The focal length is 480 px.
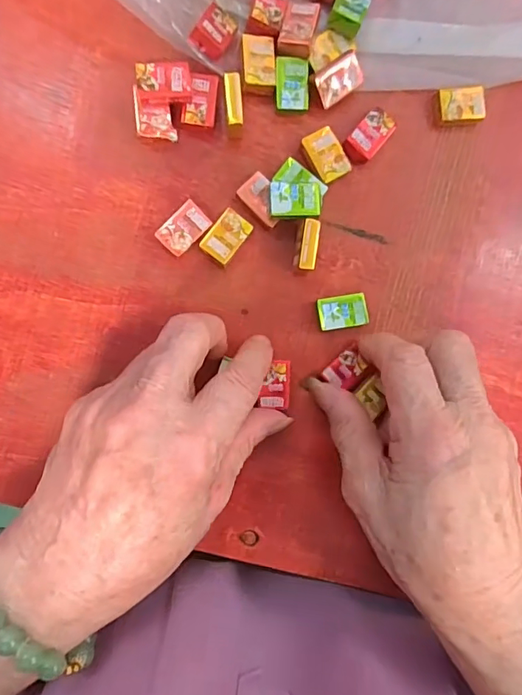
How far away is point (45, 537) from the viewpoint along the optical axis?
0.184m

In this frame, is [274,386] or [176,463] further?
[274,386]

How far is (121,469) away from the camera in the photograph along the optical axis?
17.5 centimetres

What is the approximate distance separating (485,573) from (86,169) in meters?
0.254

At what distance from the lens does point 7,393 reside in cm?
23.2

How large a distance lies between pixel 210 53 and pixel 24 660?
0.270m

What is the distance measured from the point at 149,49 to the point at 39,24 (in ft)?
0.175

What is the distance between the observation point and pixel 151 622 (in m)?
0.230

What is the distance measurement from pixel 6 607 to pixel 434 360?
0.200m

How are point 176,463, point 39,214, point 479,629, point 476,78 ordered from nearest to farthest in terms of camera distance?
point 176,463 → point 479,629 → point 39,214 → point 476,78

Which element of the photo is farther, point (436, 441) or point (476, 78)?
point (476, 78)

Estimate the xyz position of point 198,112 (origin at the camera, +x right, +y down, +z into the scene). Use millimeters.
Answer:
(-31, -116, 236)

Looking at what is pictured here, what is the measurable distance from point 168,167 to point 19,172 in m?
0.072

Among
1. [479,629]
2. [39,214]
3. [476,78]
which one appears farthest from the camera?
[476,78]

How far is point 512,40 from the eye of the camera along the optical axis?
0.865ft

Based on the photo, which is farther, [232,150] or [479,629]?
[232,150]

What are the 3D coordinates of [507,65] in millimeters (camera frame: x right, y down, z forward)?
(135, -155, 263)

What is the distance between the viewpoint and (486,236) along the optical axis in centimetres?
26.5

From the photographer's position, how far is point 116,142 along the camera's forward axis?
24.0 centimetres

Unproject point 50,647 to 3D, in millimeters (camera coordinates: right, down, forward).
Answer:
(-80, 115, 183)

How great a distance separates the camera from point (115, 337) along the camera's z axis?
0.240 meters

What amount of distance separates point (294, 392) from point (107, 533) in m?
0.115

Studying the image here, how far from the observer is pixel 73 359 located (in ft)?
0.780
